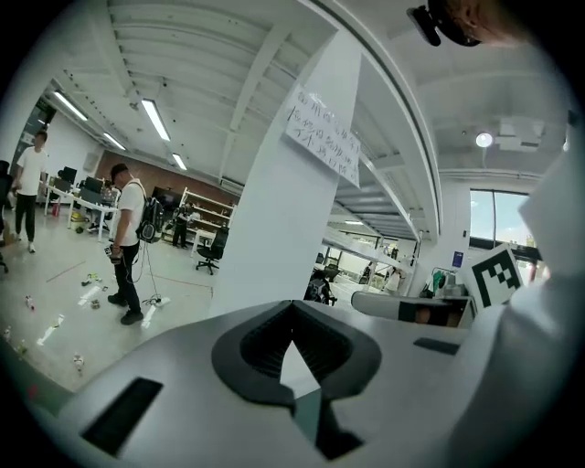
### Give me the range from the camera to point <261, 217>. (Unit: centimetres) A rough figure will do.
That's 29 centimetres.

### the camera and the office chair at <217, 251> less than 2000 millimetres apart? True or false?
False

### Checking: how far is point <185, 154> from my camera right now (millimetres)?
Its depth is about 3309 millimetres.

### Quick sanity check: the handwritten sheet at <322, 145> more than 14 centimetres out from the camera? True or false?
True

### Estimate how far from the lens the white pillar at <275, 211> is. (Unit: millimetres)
It's about 307 millimetres away.

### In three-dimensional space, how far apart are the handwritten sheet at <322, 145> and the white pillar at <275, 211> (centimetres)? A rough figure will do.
I'd say 22 centimetres.

